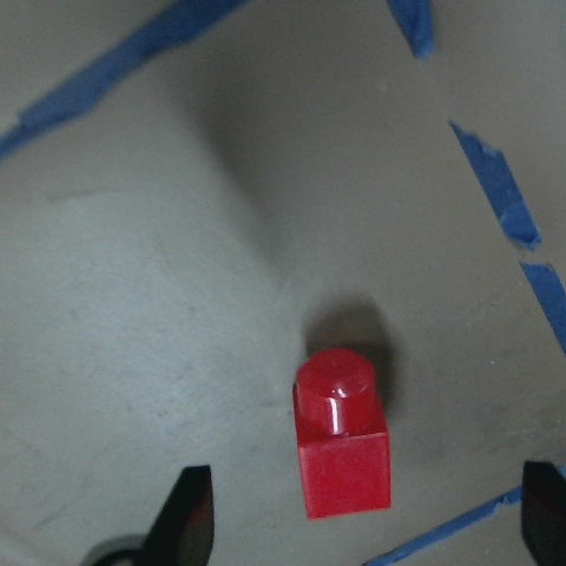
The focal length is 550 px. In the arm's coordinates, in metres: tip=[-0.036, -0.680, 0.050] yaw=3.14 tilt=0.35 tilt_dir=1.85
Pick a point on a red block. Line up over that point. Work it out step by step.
Red block: at (342, 452)
Going straight down, the gripper lands at: (352, 427)
Gap right in the picture ~ -0.004 m
Gap up in the picture ~ -0.010 m
Picture right, in the arm's axes = (cos(yaw), sin(yaw)) = (cos(3.14), sin(3.14)) = (-1.000, 0.002)
Picture up, in the arm's axes = (-sin(yaw), cos(yaw)) = (-0.002, -1.000)
Move = gap right * picture right + gap up * picture up = -0.004 * (-1.000, 0.002) + (-0.010) * (-0.002, -1.000) = (0.004, 0.010) m
Target = tip + move = (-0.036, -0.680) + (0.004, 0.010) = (-0.032, -0.670) m
Length of the move = sqrt(0.004**2 + 0.010**2) = 0.011 m
Lined up before the move (within 0.02 m)? 0.011 < 0.02, so yes
